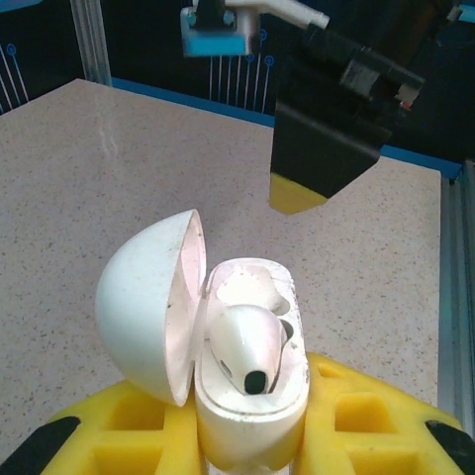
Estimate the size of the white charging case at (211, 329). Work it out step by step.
Actual size ≈ 4.4 cm
Opposite edges: (125, 243), (302, 420)
Apparent size = √((302 - 125)² + (420 - 243)²) = 250 px
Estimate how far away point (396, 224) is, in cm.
50.3
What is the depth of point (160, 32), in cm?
71.1
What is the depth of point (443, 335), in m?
0.384
